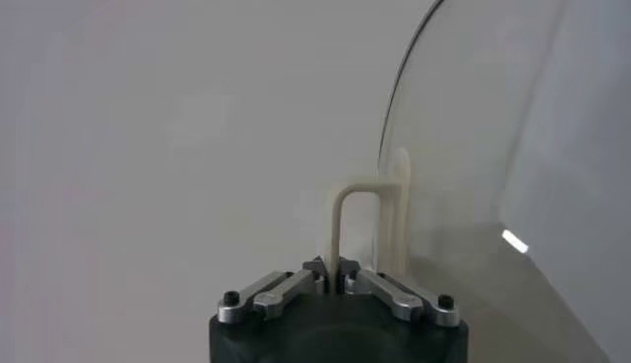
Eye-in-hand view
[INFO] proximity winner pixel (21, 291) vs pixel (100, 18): Pixel (100, 18).
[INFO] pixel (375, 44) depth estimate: 51.1 cm.
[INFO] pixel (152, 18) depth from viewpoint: 53.7 cm.
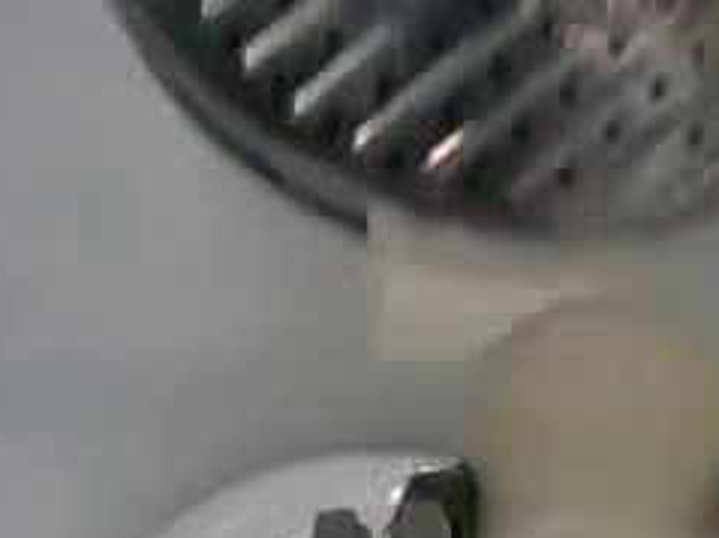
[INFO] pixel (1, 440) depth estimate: 49.8 cm.
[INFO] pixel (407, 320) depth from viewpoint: 30.5 cm.
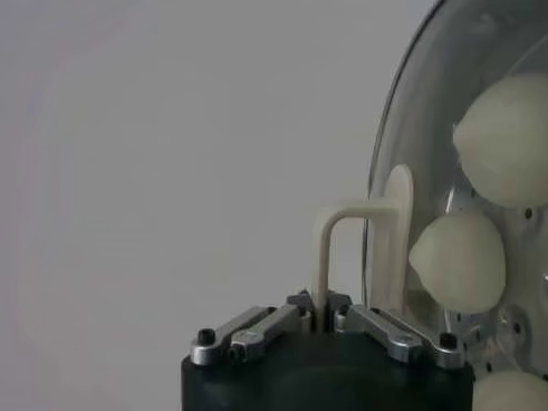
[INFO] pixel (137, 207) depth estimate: 49.1 cm.
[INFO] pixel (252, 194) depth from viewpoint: 49.3 cm.
